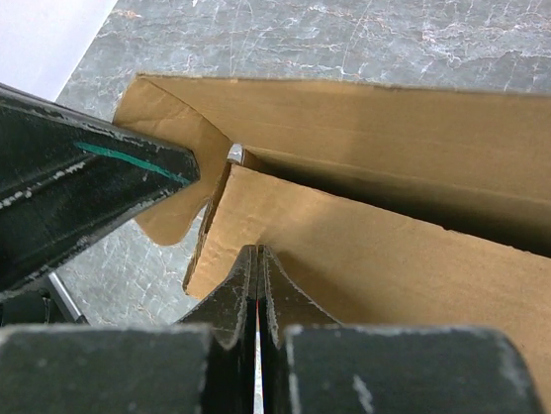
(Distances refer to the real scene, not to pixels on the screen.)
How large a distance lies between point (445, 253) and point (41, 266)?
0.408 ft

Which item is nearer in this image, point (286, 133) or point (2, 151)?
point (2, 151)

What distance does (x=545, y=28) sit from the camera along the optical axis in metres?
0.29

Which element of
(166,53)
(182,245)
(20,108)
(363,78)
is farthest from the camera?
(166,53)

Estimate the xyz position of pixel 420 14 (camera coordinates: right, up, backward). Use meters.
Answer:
(0.127, 0.168, -0.340)

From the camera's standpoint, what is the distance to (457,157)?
0.321 feet

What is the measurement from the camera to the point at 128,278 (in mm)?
423

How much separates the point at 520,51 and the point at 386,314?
0.900 feet

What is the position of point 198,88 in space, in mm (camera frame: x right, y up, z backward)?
(-25, 38, -123)

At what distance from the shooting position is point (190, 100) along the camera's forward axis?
5.33 inches

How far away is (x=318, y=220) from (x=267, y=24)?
0.34 m

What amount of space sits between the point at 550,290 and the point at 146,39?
523 millimetres

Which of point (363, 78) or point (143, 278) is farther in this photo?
point (143, 278)

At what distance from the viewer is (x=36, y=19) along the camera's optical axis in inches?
21.60

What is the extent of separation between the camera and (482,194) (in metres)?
0.11

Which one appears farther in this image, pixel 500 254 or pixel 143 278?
pixel 143 278

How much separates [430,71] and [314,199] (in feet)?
0.79

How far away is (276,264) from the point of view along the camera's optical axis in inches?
4.88

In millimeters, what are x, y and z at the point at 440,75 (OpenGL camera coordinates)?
(136, 108, -321)

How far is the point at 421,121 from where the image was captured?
0.292ft

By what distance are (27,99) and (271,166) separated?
3.76 inches

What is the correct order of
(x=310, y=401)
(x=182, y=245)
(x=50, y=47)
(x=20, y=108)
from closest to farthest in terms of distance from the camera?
(x=310, y=401) < (x=20, y=108) < (x=182, y=245) < (x=50, y=47)

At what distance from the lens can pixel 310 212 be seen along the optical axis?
146 millimetres
